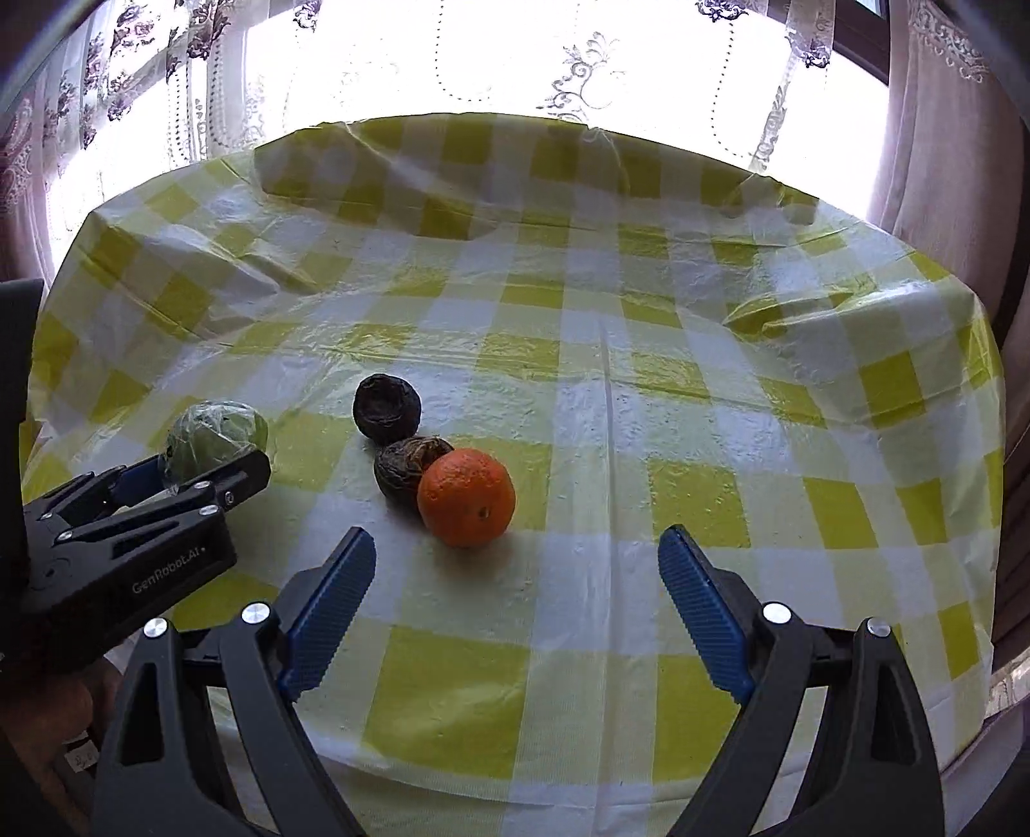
To grasp the orange at pixel (467, 492), the gripper must open about 4.0 cm.
Between the dark wrinkled fruit at pixel (387, 408) and the cloth at pixel (667, 335), the one more in the foreground is the dark wrinkled fruit.
The orange at pixel (467, 492) sits 15.2 cm from the camera.
